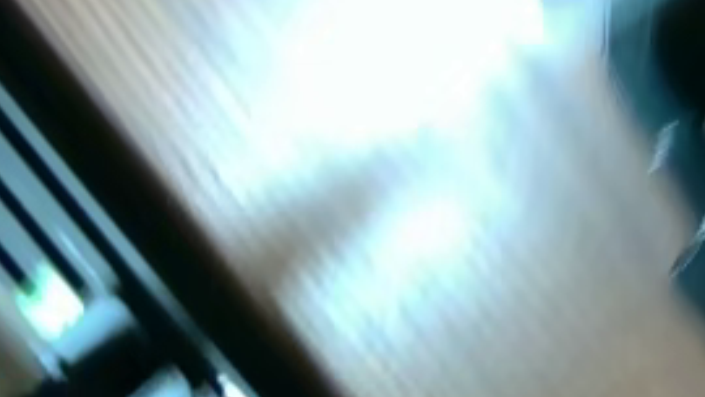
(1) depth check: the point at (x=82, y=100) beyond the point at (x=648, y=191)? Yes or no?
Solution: Yes.
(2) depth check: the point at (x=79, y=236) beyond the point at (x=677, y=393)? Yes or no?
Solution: Yes.
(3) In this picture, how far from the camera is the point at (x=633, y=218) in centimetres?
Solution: It's roughly 21.2 centimeters from the lens.
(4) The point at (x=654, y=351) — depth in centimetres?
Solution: About 22.2 centimeters from the camera.
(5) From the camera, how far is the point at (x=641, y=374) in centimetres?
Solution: Its depth is about 22.6 centimeters.
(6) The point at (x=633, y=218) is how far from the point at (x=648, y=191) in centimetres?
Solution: 0.9 centimeters
